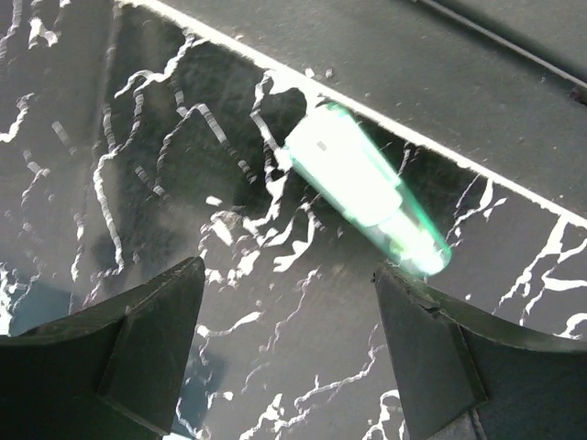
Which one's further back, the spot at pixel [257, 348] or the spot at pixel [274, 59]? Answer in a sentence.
Between the spot at pixel [274, 59] and the spot at pixel [257, 348], the one that lies farther from the camera is the spot at pixel [257, 348].

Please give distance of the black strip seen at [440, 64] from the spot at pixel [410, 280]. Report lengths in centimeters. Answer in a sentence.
The Euclidean distance from the black strip seen at [440, 64] to the spot at pixel [410, 280] measures 8.2 cm.

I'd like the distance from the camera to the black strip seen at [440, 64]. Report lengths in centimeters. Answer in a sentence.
The range from the camera to the black strip seen at [440, 64] is 13.4 cm.

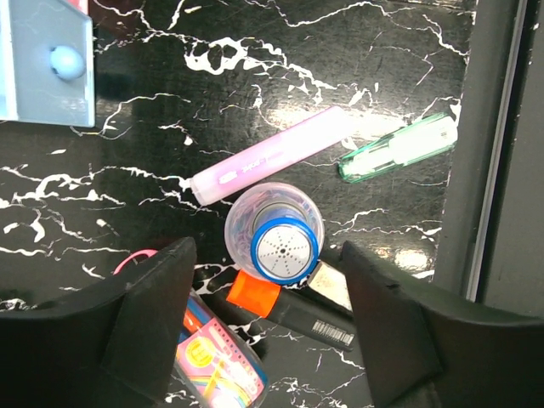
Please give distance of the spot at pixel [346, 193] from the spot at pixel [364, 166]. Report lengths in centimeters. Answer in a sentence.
The Euclidean distance from the spot at pixel [346, 193] to the spot at pixel [364, 166] measures 2.5 cm.

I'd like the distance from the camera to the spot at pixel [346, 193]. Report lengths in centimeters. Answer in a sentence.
The range from the camera to the spot at pixel [346, 193] is 24.8 cm.

